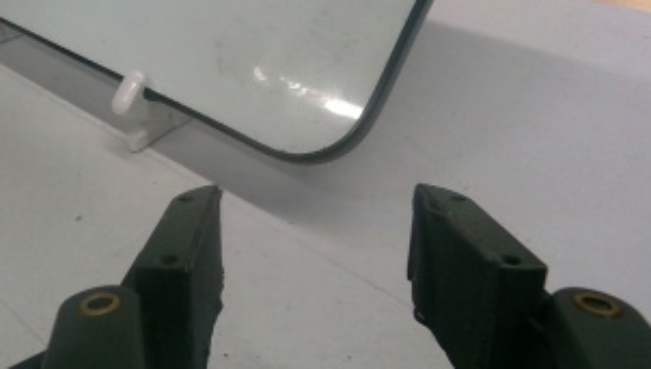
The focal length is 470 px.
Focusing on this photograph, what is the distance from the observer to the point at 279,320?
17.2cm

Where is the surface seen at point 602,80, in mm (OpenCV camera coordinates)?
(158, -59, 288)

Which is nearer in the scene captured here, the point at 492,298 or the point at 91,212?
the point at 492,298

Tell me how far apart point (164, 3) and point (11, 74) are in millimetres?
133

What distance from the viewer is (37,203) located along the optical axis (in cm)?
20.5

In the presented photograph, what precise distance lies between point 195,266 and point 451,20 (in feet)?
1.01

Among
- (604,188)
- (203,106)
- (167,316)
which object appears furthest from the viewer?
(604,188)

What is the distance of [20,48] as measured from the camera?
298 millimetres

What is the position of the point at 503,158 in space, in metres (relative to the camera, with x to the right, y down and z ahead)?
(0.086, -0.012, 0.238)

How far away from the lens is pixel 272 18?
0.20 meters

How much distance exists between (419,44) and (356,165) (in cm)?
12.3

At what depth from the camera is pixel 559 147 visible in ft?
0.81

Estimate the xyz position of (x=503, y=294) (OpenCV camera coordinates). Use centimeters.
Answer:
(2.7, 1.7, 7.3)

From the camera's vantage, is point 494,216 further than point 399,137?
No

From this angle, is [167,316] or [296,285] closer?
[167,316]

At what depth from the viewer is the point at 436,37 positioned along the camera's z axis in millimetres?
318

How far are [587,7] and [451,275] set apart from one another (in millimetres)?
340

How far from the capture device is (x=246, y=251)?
0.633 ft

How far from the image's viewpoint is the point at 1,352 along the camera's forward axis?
15.6cm

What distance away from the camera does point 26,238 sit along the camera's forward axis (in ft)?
0.63

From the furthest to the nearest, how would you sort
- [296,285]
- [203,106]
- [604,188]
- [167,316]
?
[604,188]
[203,106]
[296,285]
[167,316]

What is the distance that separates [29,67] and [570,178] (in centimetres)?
31.6

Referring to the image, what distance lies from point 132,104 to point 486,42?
22.5cm
